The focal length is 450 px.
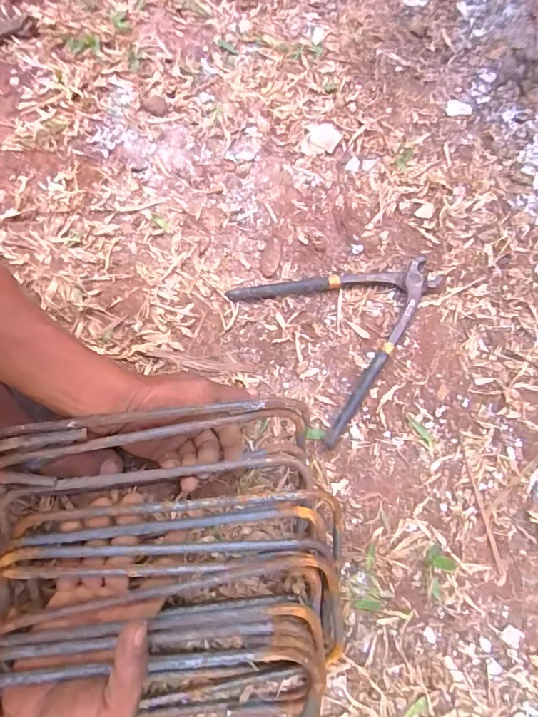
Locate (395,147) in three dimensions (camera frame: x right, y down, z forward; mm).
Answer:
(159, -264, 569)

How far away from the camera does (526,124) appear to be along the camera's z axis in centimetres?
56.5

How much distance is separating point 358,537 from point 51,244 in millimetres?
437

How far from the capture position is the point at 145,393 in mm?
352

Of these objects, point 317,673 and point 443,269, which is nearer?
point 317,673

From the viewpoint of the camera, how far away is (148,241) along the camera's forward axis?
52.0 cm

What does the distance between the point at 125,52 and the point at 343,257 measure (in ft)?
1.452

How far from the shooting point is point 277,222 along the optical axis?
53.8 cm

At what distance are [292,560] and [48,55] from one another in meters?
0.715

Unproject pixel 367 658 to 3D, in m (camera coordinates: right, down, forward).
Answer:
(0.081, 0.247, 0.374)

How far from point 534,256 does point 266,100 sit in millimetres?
396

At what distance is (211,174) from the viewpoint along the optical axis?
0.570 m

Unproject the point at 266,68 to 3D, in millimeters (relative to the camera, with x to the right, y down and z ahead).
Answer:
(-4, -408, 637)

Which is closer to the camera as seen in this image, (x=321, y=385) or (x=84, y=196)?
(x=321, y=385)

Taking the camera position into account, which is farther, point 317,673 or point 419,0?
point 419,0

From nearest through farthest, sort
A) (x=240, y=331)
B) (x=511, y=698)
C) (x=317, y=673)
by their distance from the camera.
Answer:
(x=317, y=673), (x=511, y=698), (x=240, y=331)

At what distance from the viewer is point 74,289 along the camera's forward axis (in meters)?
0.478

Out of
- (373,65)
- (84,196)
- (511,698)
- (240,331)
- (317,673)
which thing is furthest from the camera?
(373,65)

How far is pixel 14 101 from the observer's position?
59.7 centimetres

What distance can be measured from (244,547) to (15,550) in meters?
0.165

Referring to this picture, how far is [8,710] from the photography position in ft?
0.940

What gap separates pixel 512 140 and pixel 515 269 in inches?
7.15

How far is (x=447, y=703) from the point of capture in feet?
1.172
